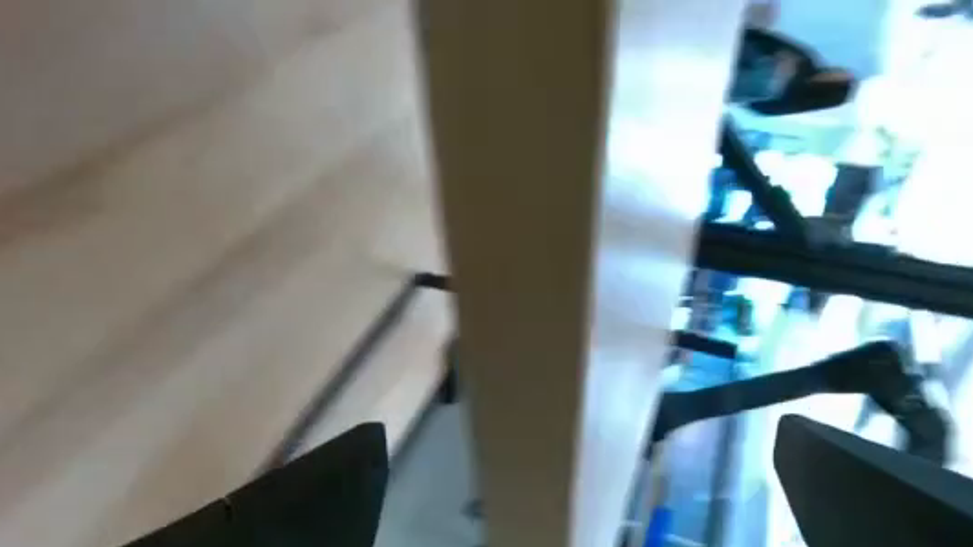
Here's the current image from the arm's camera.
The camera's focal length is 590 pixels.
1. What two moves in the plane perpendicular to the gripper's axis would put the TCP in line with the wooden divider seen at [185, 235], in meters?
You'd move 0.115 m left and 0.022 m up.
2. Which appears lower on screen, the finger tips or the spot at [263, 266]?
In the image, the finger tips appear lower than the spot at [263, 266].
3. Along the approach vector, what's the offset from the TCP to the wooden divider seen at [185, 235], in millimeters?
Close to 84 mm.
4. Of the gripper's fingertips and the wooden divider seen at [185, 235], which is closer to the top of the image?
The wooden divider seen at [185, 235] is nearer the top of the image than the gripper's fingertips.
